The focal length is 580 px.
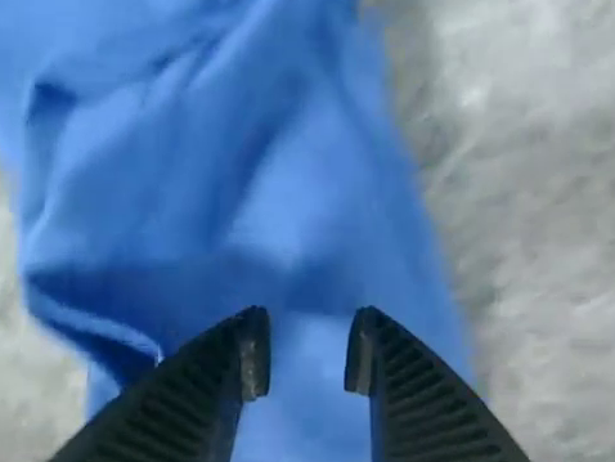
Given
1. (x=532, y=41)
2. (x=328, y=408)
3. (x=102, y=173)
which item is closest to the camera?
(x=532, y=41)

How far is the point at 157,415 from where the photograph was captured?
9.6cm

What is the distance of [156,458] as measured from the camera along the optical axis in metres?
0.087

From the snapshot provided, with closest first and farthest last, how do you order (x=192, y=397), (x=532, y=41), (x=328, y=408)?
(x=192, y=397) < (x=532, y=41) < (x=328, y=408)

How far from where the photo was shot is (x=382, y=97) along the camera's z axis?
5.23 inches

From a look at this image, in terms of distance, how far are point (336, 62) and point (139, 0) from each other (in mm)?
45

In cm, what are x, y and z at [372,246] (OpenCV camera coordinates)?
(1.7, 0.4, 14.7)

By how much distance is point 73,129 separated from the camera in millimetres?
144

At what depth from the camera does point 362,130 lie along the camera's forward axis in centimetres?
13.7

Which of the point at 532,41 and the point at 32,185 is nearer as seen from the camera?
the point at 532,41

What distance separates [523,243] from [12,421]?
0.191 m

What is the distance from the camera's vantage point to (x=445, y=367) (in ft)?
0.359

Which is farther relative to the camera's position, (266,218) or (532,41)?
(266,218)

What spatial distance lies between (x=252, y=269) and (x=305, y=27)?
0.064m

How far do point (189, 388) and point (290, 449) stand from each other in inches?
3.58

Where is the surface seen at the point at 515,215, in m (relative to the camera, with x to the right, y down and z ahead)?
(0.052, -0.004, 0.145)

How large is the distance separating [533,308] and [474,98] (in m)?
0.064

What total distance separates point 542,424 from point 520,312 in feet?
0.156

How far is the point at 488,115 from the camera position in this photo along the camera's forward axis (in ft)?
0.434

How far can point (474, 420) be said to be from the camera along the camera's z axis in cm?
9.5

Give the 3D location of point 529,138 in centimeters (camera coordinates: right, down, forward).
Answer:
(5.1, -2.1, 13.4)

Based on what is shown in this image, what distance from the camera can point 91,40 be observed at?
0.134m
